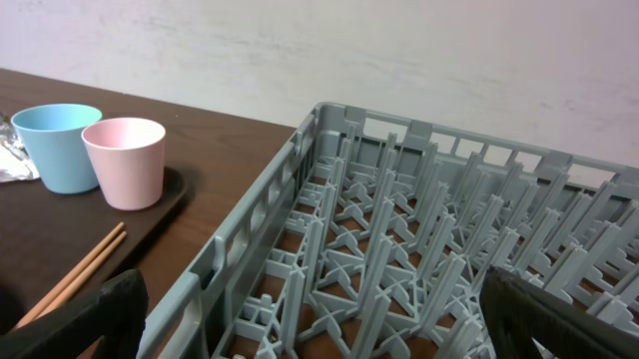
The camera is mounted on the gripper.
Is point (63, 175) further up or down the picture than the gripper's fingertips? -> Up.
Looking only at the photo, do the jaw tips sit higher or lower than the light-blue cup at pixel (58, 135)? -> Lower.
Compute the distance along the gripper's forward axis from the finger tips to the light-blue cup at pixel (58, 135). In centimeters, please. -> 22.9 cm.
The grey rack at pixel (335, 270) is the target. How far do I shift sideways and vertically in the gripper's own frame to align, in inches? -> Right: 0.7 in, down: 5.1 in.
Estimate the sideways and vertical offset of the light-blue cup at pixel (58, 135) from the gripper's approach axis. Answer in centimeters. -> Left: 25.4 cm, down: 2.1 cm.
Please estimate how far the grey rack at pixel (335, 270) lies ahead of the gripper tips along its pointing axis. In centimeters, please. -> 16.4 cm.
